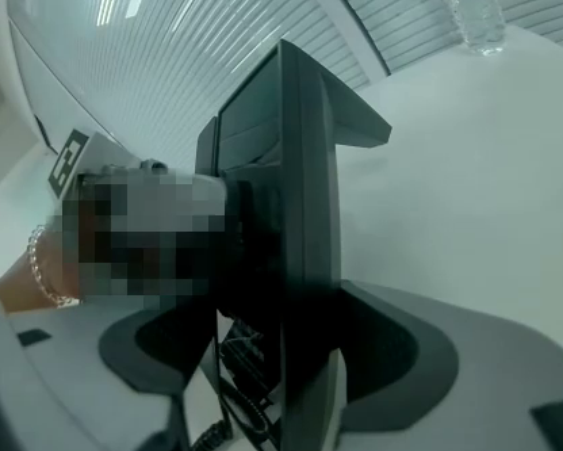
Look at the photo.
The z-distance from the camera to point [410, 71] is 25.9 centimeters.
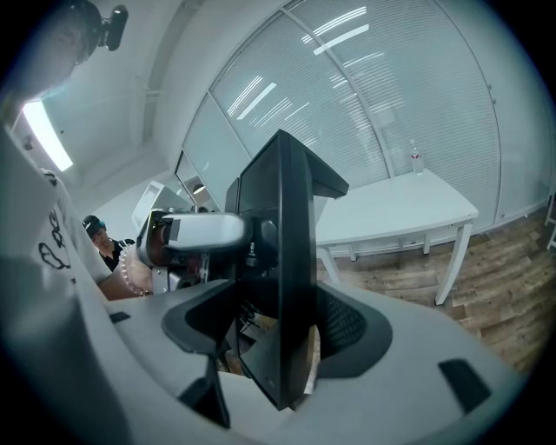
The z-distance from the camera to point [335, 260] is 142.5 centimeters.
